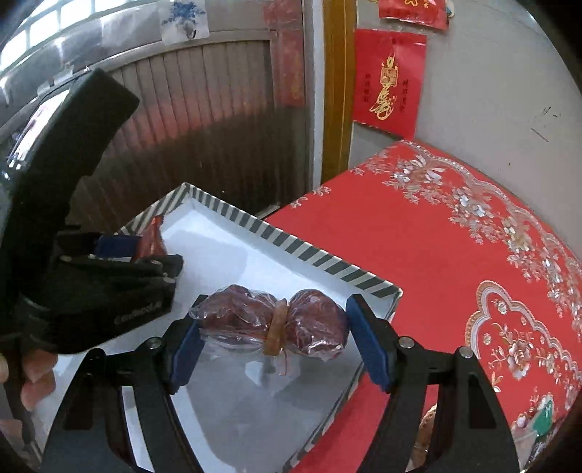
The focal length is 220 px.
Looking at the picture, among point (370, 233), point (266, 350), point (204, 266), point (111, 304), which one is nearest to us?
point (111, 304)

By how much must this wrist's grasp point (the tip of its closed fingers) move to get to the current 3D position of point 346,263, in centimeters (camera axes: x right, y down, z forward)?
(4.2, -2.0, 0.9)

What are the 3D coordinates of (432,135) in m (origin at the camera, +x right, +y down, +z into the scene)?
(0.337, -0.227, 0.368)

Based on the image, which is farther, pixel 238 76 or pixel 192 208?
pixel 238 76

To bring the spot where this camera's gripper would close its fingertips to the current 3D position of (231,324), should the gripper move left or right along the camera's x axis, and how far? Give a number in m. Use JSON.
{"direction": "left", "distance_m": 0.021}

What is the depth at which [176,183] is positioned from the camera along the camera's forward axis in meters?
0.355

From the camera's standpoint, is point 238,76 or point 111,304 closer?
point 111,304

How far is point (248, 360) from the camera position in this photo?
13.2cm

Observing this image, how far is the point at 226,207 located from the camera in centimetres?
19.0

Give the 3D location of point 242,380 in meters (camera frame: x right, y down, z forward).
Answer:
(-0.024, 0.092, 0.122)

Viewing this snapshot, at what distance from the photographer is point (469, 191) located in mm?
260

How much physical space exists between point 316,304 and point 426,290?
0.422 ft

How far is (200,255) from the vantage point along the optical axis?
7.70 inches

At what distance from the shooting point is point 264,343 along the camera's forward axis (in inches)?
3.39

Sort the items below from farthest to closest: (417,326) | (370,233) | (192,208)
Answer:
(192,208) > (370,233) > (417,326)

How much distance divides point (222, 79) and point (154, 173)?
195 mm

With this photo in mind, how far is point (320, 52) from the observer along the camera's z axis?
0.354 m

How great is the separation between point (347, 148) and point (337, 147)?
0.134 ft

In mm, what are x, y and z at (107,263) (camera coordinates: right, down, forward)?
(-87, 12, 88)

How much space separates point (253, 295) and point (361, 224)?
6.15 inches

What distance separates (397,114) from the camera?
39.0 cm

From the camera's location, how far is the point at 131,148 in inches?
10.38

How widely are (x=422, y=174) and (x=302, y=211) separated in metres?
0.220

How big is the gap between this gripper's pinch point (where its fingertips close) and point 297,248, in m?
0.044

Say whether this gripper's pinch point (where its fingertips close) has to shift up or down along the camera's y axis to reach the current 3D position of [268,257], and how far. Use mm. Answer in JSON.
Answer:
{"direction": "up", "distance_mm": 21}

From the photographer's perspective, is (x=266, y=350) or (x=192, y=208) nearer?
(x=266, y=350)

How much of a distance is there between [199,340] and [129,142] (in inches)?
12.42
